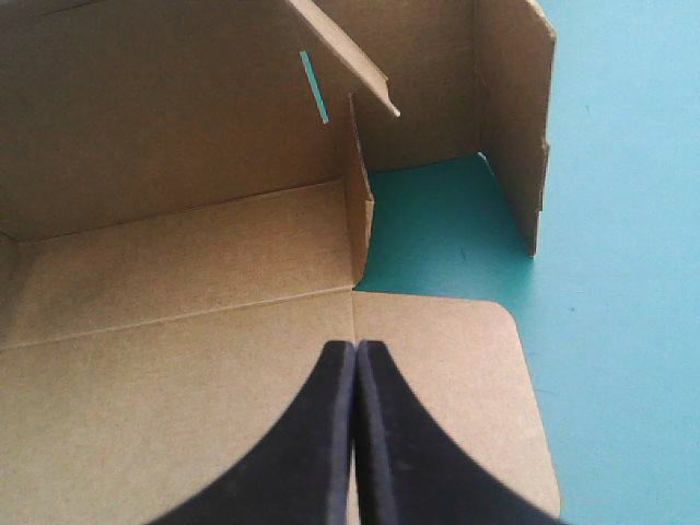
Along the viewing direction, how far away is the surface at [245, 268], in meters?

about 0.387m

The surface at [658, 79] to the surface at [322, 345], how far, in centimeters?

about 32.1cm

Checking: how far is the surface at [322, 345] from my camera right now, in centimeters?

about 34.3cm

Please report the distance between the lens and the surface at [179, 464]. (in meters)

about 0.319m

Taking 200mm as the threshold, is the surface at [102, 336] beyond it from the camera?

yes

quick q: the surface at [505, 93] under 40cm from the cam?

yes

